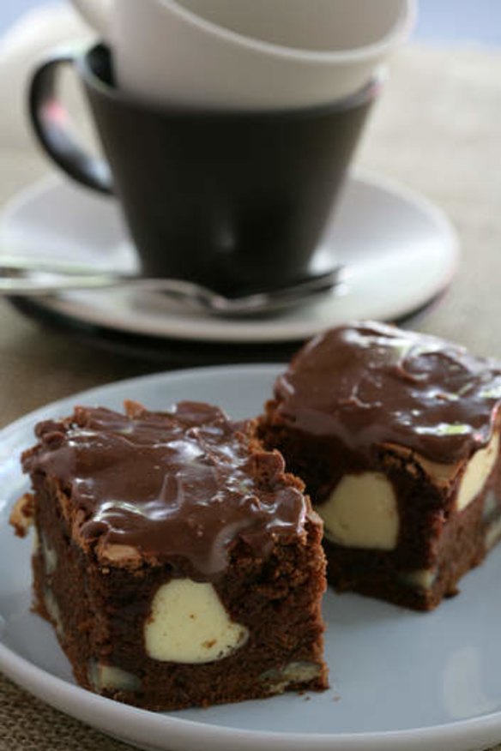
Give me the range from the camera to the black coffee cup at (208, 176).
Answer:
51.6 centimeters
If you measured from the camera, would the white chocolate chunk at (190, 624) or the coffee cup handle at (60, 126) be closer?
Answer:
the white chocolate chunk
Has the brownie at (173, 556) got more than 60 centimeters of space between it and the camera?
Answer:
no
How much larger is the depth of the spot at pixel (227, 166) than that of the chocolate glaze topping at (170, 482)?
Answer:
12.2 centimeters
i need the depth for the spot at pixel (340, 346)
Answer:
45.7 centimeters
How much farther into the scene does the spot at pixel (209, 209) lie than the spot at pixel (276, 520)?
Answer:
13.6 centimeters
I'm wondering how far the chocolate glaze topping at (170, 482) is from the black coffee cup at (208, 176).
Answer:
14.5 centimeters
